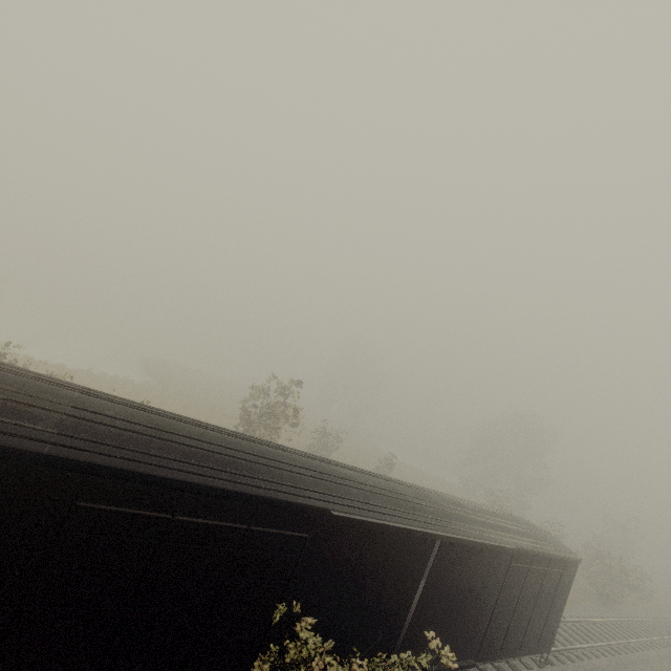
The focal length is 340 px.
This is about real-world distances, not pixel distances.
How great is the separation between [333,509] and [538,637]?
11.9m

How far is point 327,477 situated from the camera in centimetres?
800

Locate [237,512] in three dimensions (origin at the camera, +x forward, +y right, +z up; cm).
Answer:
(577, -169, -304)

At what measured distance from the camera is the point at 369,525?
281 inches

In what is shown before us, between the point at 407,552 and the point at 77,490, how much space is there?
276 inches

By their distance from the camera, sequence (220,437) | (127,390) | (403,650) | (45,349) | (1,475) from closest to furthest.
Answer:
(1,475), (220,437), (403,650), (127,390), (45,349)

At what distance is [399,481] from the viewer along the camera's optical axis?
11570 mm

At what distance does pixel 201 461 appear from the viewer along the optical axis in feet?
19.4

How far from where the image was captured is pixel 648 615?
2875 centimetres

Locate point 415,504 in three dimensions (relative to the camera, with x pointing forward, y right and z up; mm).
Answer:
(9336, 2232, -4712)

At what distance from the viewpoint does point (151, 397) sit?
2783cm

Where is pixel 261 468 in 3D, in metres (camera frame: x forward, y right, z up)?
(6.78, -1.49, -2.68)

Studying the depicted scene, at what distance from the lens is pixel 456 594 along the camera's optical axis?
9297 millimetres

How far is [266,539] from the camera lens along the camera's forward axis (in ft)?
20.1

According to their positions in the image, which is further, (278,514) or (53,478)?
(278,514)

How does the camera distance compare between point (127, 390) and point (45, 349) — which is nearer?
point (127, 390)

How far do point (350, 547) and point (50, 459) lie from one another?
5716mm

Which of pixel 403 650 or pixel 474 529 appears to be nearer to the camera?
pixel 403 650

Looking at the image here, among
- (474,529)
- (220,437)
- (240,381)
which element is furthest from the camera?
(240,381)

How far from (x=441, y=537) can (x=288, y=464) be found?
173 inches
